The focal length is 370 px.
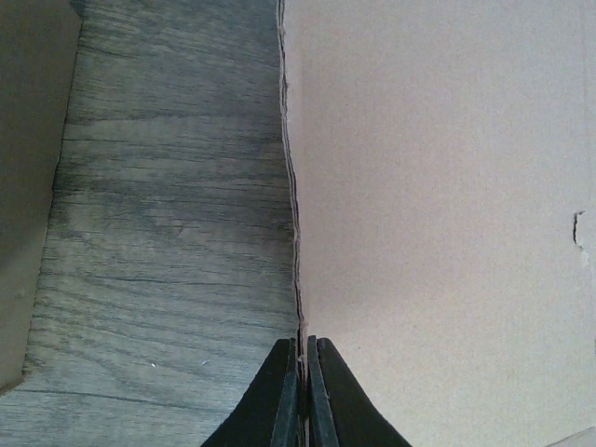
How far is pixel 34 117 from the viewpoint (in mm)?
164

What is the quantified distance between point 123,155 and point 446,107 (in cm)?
15.9

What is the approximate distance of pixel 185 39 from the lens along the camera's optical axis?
189mm

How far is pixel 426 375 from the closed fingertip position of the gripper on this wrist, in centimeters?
9.3

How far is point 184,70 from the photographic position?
0.617 feet

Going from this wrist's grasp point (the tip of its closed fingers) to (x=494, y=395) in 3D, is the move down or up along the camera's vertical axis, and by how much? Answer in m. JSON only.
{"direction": "down", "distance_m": 0.043}

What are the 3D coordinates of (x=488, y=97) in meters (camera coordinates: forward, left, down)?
(0.170, -0.088, -0.061)

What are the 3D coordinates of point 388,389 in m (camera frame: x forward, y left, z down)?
(0.160, -0.038, 0.072)

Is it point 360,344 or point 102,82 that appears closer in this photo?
point 360,344

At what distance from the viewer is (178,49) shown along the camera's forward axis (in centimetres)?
18.8

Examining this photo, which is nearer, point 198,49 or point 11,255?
point 11,255

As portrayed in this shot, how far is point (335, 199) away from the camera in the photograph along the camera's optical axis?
15.9 centimetres

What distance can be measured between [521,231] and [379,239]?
71mm

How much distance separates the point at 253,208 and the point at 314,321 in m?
0.07

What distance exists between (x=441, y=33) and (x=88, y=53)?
0.17 meters

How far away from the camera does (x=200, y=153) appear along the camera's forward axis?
0.19 m

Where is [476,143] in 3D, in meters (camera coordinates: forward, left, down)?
(0.168, -0.081, -0.038)

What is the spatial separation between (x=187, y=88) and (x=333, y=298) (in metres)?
0.13

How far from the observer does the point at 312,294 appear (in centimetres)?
15.7

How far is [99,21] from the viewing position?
18.4 centimetres

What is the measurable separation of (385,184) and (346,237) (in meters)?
0.03

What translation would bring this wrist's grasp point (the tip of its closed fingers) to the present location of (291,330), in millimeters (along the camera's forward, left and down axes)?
(94, 6, 19)

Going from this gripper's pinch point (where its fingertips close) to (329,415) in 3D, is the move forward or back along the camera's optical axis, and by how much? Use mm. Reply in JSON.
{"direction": "back", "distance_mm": 38}

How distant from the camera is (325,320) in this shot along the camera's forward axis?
158mm

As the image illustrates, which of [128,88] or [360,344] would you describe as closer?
[360,344]
